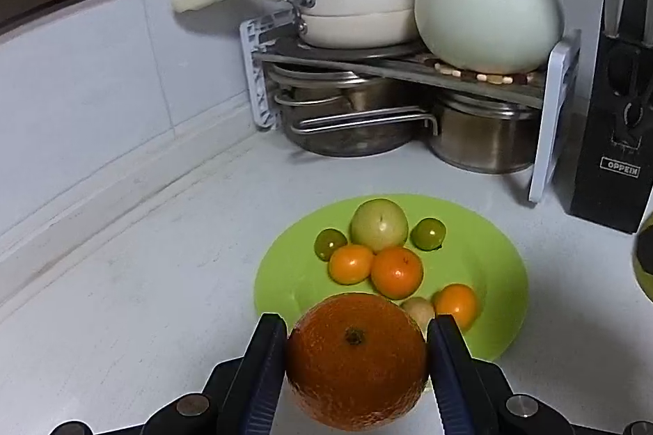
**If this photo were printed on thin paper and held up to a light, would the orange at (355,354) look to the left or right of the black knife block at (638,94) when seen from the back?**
right

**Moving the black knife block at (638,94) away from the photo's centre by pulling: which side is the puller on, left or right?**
right

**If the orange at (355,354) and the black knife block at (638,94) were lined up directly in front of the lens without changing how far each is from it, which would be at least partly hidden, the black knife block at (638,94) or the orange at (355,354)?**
the black knife block

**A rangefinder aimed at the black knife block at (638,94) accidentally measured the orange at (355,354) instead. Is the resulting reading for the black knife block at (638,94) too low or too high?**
too low

